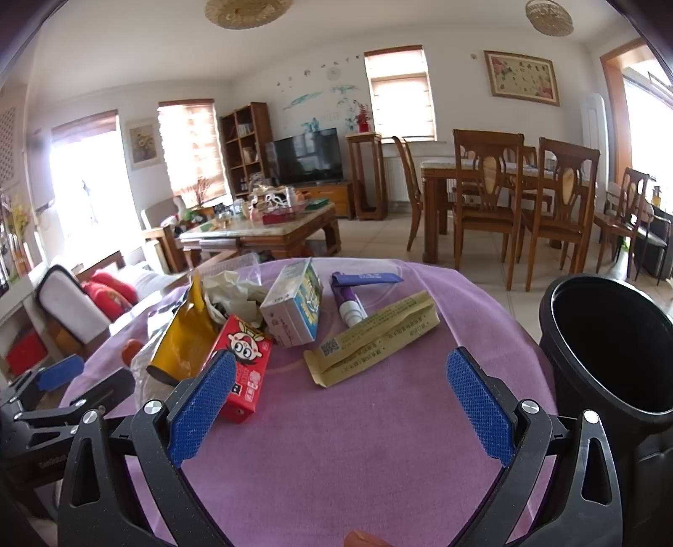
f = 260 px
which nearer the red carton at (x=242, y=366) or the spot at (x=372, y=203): red carton at (x=242, y=366)
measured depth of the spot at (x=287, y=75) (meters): 3.07
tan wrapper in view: Yes
